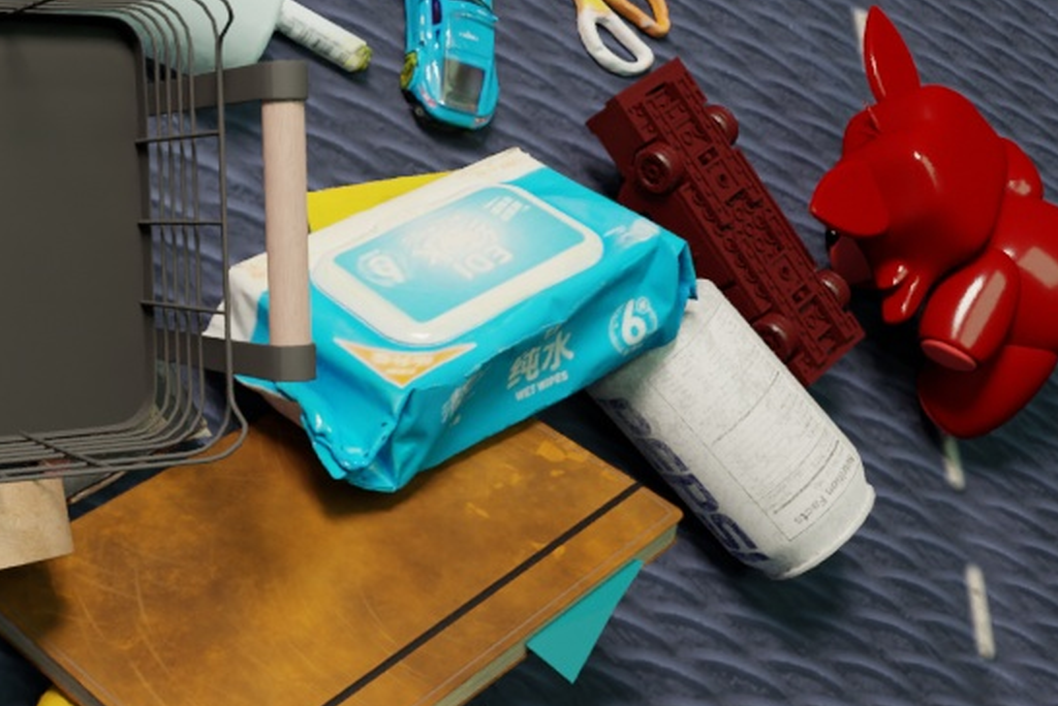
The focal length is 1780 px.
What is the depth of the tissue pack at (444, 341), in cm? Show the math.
Opposite edges: (309, 445), (684, 241)
Real size across the view: about 18.3 cm
Apparent size = sqrt((684 - 309)^2 + (445 - 241)^2) = 427 px
Depth = focal length * real size / apparent size = 1780 * 18.3 / 427 = 76.3 cm
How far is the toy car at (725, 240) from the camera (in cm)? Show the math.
Opposite edges: (612, 95), (853, 347)
Real size across the view: about 17.6 cm
Apparent size = sqrt((853 - 612)^2 + (347 - 95)^2) = 349 px
Depth = focal length * real size / apparent size = 1780 * 17.6 / 349 = 89.8 cm
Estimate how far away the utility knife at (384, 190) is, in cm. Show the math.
Opposite edges: (310, 228), (443, 175)
Real size across the view: about 6.8 cm
Apparent size = sqrt((443 - 310)^2 + (228 - 175)^2) = 143 px
Depth = focal length * real size / apparent size = 1780 * 6.8 / 143 = 84.6 cm
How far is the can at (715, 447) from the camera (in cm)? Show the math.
Opposite edges: (650, 350), (830, 556)
Real size across the view: about 13.0 cm
Apparent size = sqrt((830 - 650)^2 + (556 - 350)^2) = 274 px
Depth = focal length * real size / apparent size = 1780 * 13.0 / 274 = 84.5 cm
